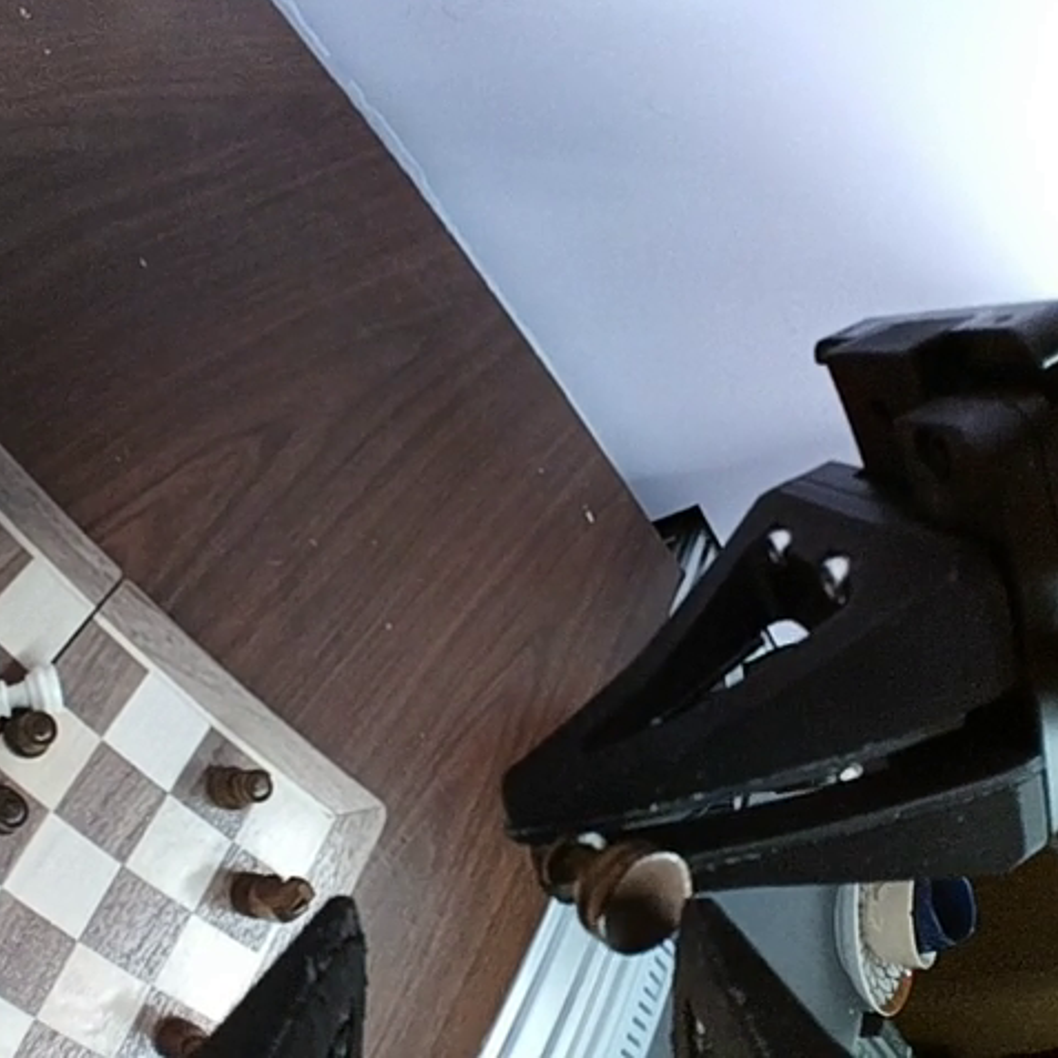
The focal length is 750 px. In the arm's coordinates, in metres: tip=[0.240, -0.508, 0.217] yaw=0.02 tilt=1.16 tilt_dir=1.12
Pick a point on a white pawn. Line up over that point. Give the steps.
White pawn: at (38, 693)
Where the gripper would land: (123, 903)
Gap right in the picture: about -0.043 m
Gap up in the picture: about 0.057 m
Picture right, in the arm's axes = (cos(yaw), sin(yaw)) = (cos(0.02), sin(0.02)) = (1.000, 0.020)
Picture up, in the arm's axes = (-sin(yaw), cos(yaw)) = (-0.020, 1.000)
Move = gap right * picture right + gap up * picture up = -0.043 * (1.000, 0.020) + 0.057 * (-0.020, 1.000) = (-0.044, 0.056) m
New position = tip + move = (0.240, -0.508) + (-0.044, 0.056) = (0.196, -0.452) m
Length of the move = sqrt((-0.044)^2 + 0.056^2) = 0.071 m
Lined up to begin with (within 0.02 m)? 0.071 >= 0.02, so no
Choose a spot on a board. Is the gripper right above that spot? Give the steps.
Board: at (47, 937)
Where the gripper would land: (123, 903)
Gap right in the picture: about -0.024 m
Gap up in the picture: about -0.017 m
Picture right, in the arm's axes = (cos(yaw), sin(yaw)) = (cos(0.02), sin(0.02)) = (1.000, 0.020)
Picture up, in the arm's axes = (-sin(yaw), cos(yaw)) = (-0.020, 1.000)
Move = gap right * picture right + gap up * picture up = -0.024 * (1.000, 0.020) + (-0.017) * (-0.020, 1.000) = (-0.024, -0.017) m
New position = tip + move = (0.240, -0.508) + (-0.024, -0.017) = (0.216, -0.525) m
Length of the move = sqrt((-0.024)^2 + (-0.017)^2) = 0.029 m
Lined up (within 0.02 m)? 0.029 >= 0.02, so no
